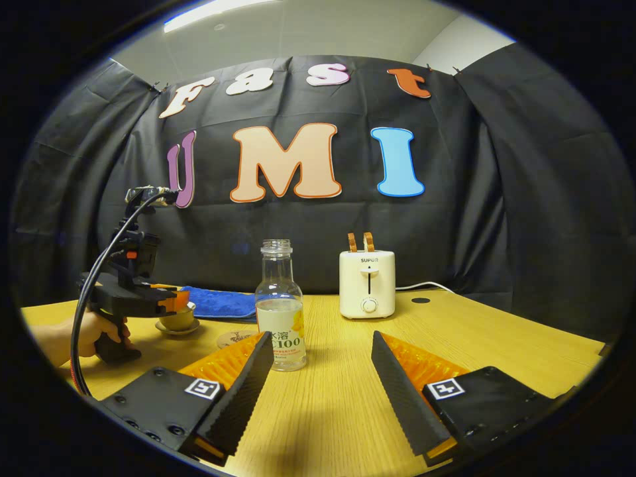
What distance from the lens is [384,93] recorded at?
690mm

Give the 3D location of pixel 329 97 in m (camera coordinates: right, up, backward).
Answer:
(0.040, 0.674, -0.701)

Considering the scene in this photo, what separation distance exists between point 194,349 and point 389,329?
0.39m

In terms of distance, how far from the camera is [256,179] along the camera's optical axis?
2.292 feet

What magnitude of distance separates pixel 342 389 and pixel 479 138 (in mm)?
1094

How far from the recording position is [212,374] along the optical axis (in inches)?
3.12

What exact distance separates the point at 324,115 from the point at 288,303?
2.549ft

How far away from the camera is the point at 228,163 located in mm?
702

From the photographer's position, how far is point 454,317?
15.67 inches

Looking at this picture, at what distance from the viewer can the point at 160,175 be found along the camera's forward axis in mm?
716

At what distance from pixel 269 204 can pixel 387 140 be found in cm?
50.6

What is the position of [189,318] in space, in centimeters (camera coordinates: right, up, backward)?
(-25.1, -17.2, -32.7)

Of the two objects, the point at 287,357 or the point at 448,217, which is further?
the point at 448,217

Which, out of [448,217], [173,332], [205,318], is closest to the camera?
[173,332]

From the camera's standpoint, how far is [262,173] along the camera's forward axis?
701 millimetres

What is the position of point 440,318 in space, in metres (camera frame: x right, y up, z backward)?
(0.290, -0.215, -0.409)

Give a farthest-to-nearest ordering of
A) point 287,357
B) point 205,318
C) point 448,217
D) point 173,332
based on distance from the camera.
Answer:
1. point 448,217
2. point 205,318
3. point 173,332
4. point 287,357

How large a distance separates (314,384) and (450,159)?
891 millimetres

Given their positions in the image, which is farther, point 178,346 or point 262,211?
point 262,211

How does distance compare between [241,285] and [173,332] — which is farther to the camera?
[241,285]

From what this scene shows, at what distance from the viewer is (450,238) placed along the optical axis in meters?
0.67

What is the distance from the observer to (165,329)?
0.972 ft

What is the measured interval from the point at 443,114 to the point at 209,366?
1113 mm
